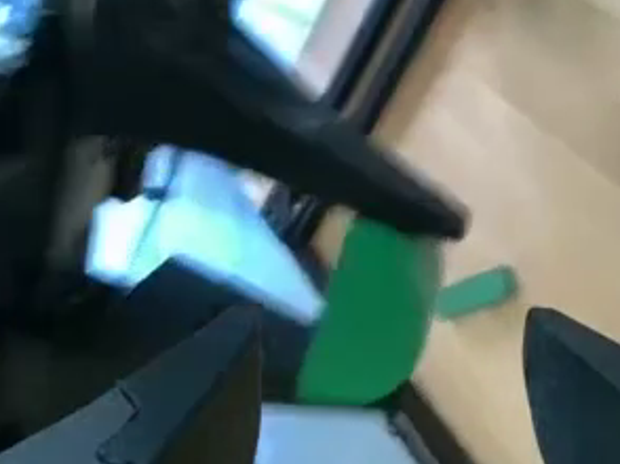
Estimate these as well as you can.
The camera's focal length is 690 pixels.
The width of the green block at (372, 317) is 2.2 centimetres.
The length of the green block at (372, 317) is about 3.8 centimetres.
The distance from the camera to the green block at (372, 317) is 13.8 centimetres.
